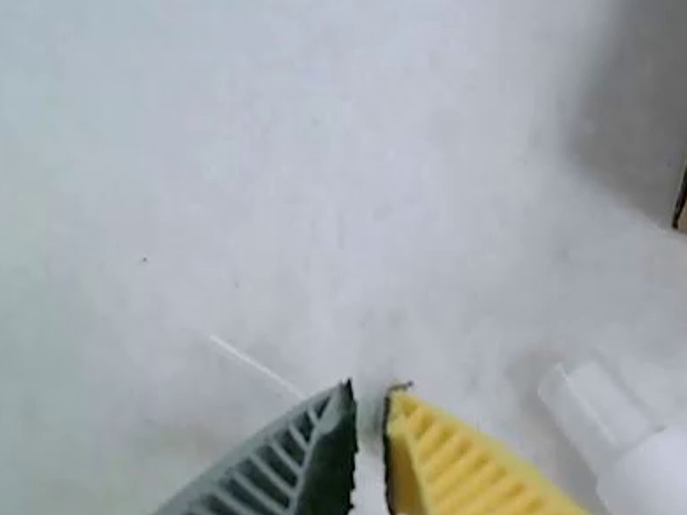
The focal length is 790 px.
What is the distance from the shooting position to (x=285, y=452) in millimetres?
116

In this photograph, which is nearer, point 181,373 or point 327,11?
point 181,373

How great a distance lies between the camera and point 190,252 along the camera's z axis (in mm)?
230

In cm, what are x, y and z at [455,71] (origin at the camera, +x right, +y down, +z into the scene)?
(3.6, -6.0, 25.3)

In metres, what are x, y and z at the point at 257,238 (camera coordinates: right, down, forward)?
(-0.024, -0.006, 0.229)

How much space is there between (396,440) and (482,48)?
17.0cm

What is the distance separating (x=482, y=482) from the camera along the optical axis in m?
0.107

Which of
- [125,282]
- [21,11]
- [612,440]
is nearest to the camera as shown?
[612,440]

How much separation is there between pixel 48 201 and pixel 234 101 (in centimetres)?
6.4

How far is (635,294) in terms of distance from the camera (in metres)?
0.203

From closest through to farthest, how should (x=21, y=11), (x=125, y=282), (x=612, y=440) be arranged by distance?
(x=612, y=440) → (x=125, y=282) → (x=21, y=11)

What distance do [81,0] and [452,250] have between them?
0.174 metres

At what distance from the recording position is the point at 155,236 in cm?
23.5

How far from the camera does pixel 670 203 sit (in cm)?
21.7

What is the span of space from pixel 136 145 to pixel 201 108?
0.023m

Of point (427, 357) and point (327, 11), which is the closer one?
point (427, 357)

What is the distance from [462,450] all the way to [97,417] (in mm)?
121

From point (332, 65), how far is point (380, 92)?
2.0 centimetres

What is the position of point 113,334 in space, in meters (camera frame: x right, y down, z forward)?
(-0.061, 0.021, 0.219)

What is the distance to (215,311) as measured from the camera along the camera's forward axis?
0.722 ft

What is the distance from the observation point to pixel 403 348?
0.675 ft

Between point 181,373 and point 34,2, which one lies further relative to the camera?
point 34,2

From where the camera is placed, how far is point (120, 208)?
0.243 meters
